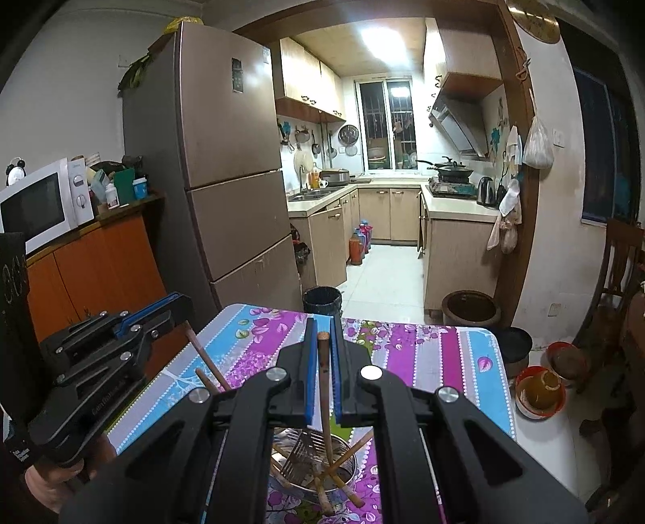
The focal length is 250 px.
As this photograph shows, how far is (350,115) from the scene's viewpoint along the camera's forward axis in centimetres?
288.9

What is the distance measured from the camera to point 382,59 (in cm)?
200.0

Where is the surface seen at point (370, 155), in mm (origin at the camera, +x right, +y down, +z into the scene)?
(655, -1549, 3173)

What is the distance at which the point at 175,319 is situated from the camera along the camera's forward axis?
0.470 feet

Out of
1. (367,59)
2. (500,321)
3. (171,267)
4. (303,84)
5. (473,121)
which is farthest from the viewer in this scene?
(367,59)

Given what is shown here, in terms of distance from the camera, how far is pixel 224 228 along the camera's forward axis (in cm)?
87.4

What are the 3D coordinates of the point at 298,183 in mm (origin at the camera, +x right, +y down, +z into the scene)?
(-273, -916, 2603)

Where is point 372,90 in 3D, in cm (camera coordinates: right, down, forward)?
(66.8, -241.3, 270.3)

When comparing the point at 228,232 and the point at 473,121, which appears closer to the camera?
the point at 228,232

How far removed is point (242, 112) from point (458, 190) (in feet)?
5.459

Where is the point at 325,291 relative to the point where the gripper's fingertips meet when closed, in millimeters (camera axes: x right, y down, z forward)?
(8, 139, 1617)

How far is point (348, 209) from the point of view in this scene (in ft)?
8.298

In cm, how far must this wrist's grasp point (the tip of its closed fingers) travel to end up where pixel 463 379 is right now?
43.1

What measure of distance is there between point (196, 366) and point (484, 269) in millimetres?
1635

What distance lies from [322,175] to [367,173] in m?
0.790

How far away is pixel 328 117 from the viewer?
2.570m

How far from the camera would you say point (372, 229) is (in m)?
2.964

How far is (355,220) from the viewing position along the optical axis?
2.794 meters

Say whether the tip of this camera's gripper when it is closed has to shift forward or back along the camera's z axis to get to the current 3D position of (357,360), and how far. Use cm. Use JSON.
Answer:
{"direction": "back", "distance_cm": 4.0}

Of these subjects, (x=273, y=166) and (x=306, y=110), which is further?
(x=306, y=110)

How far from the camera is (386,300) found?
198.3 cm

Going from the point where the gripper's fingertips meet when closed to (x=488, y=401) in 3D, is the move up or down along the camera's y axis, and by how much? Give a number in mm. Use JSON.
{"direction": "down", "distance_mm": 216}

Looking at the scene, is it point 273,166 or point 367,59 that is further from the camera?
point 367,59

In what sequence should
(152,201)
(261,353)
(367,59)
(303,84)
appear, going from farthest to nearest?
1. (367,59)
2. (303,84)
3. (152,201)
4. (261,353)

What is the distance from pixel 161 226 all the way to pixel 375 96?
3170 millimetres

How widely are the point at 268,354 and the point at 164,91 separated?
975mm

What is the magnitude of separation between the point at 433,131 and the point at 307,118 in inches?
62.66
